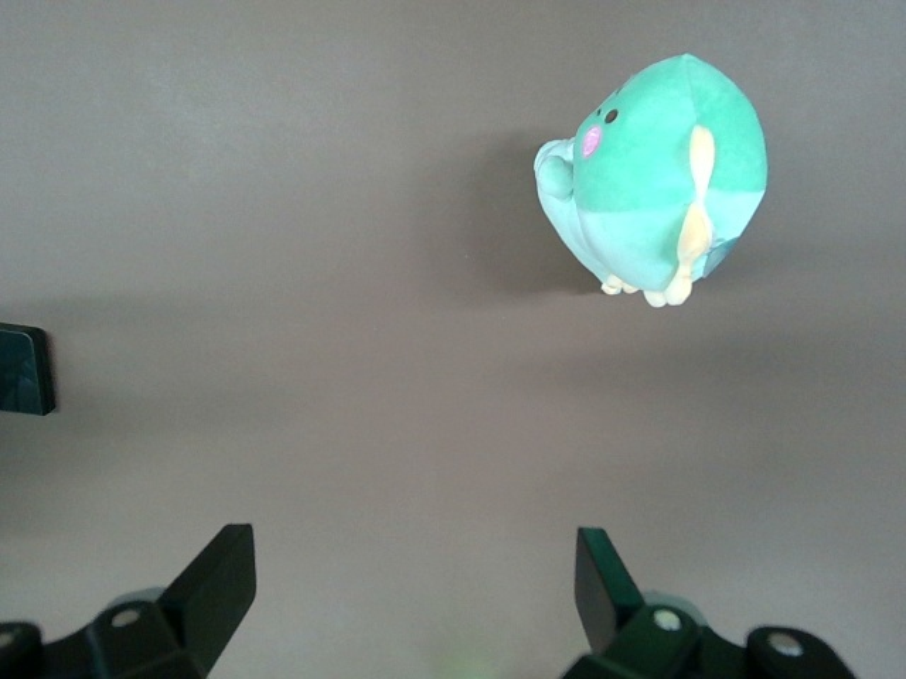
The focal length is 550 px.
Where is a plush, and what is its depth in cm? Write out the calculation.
Pixel: (656, 187)
Opposite edges: (603, 102), (723, 258)
Span in pixels = √((723 - 603)² + (258 - 102)²) = 197 px
Actual span ≈ 10.9 cm
Depth = focal length · actual span / span in pixels = 550 · 10.9 / 197 = 30.4 cm
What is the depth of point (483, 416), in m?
0.516
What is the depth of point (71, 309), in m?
0.495
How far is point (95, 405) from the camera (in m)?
0.524
